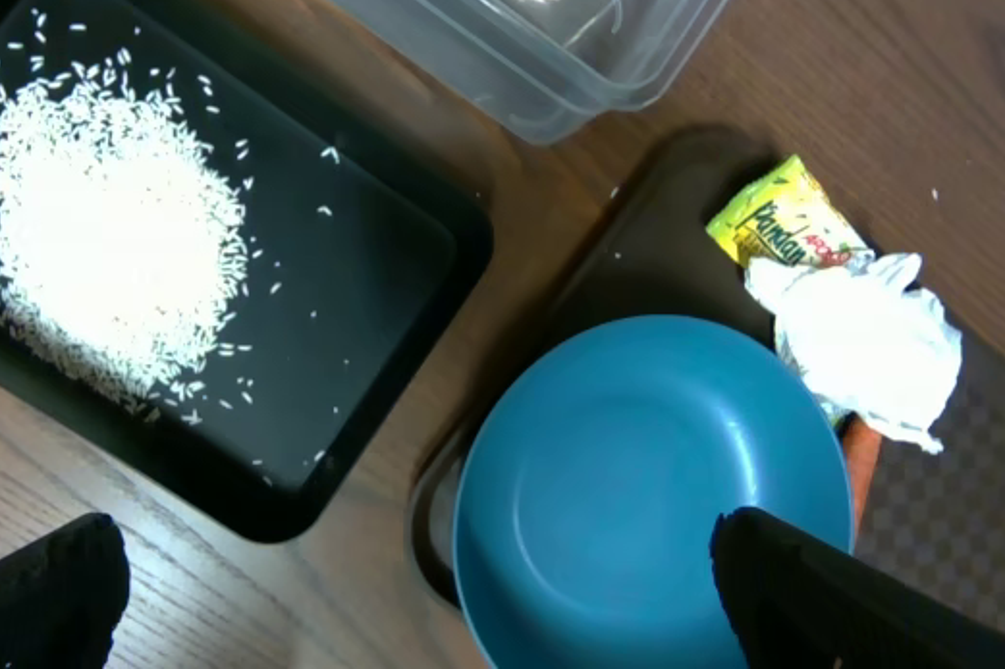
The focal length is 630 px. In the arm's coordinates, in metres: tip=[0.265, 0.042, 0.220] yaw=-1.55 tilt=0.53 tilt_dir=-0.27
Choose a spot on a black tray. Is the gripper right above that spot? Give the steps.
Black tray: pixel (379, 265)
Going straight down, the gripper lands at: (338, 408)
Offset right in the picture: about 0.019 m
Offset up in the picture: about 0.074 m
Picture right, in the arm's axes = (cos(yaw), sin(yaw)) = (cos(-1.55), sin(-1.55)) = (0.021, -1.000)
Picture up, in the arm's axes = (-sin(yaw), cos(yaw)) = (1.000, 0.021)
Move = offset right * picture right + offset up * picture up = 0.019 * (0.021, -1.000) + 0.074 * (1.000, 0.021) = (0.074, -0.017) m
Target = tip + move = (0.265, 0.042) + (0.074, -0.017) = (0.339, 0.025) m
Distance to move = sqrt(0.074^2 + (-0.017)^2) = 0.076 m
Lined up (within 0.02 m)? 0.076 >= 0.02, so no
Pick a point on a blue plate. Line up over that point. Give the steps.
Blue plate: pixel (656, 428)
Going straight down, the gripper lands at: (338, 408)
Offset right in the picture: about 0.172 m
Offset up in the picture: about -0.012 m
Picture right, in the arm's axes = (cos(yaw), sin(yaw)) = (cos(-1.55), sin(-1.55)) = (0.021, -1.000)
Picture up, in the arm's axes = (-sin(yaw), cos(yaw)) = (1.000, 0.021)
Move = offset right * picture right + offset up * picture up = 0.172 * (0.021, -1.000) + (-0.012) * (1.000, 0.021) = (-0.008, -0.172) m
Target = tip + move = (0.265, 0.042) + (-0.008, -0.172) = (0.257, -0.130) m
Distance to move = sqrt((-0.008)^2 + (-0.172)^2) = 0.172 m
Already lined up (within 0.02 m)? 0.172 >= 0.02, so no
